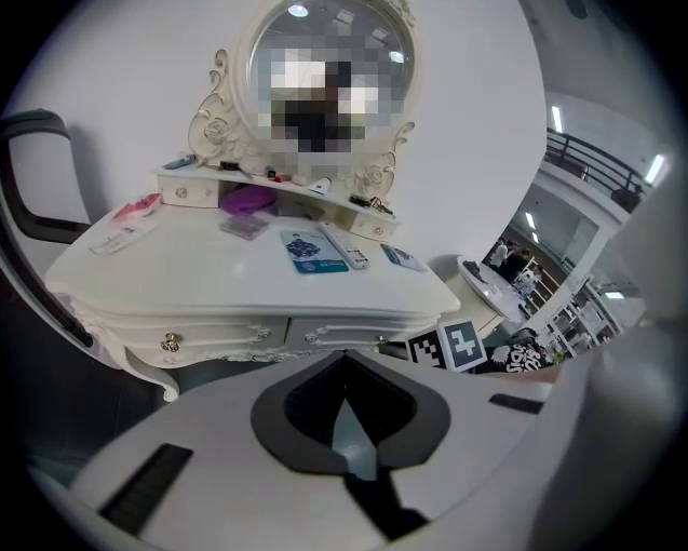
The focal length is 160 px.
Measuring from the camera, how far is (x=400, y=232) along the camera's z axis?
0.720m

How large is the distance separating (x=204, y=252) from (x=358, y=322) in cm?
29.3

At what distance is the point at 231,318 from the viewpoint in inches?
7.85

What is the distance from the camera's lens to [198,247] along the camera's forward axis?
21.9 cm

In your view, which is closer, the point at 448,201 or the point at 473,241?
the point at 448,201

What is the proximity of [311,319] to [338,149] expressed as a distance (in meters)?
0.470

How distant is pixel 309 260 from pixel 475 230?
1190mm

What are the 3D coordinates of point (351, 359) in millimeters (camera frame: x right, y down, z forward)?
(5, 51, 92)

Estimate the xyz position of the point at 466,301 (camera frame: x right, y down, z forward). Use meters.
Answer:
(0.689, 0.150, 0.792)

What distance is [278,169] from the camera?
0.397 metres

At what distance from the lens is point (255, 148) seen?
1.114 ft

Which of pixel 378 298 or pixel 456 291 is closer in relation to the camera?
pixel 378 298

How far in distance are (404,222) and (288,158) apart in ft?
1.725

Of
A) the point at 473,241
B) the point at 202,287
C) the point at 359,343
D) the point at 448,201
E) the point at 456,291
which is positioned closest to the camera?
the point at 202,287

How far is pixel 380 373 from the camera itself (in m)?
0.073

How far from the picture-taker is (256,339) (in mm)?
262

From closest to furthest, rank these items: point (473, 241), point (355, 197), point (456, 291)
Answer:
1. point (355, 197)
2. point (456, 291)
3. point (473, 241)

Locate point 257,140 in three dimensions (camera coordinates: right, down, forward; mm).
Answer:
(-227, -356, 327)

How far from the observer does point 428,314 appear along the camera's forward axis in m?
0.344

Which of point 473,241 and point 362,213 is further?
point 473,241

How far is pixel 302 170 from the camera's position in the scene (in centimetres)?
37.5

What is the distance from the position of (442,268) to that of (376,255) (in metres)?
0.897

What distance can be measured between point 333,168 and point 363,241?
24.5cm
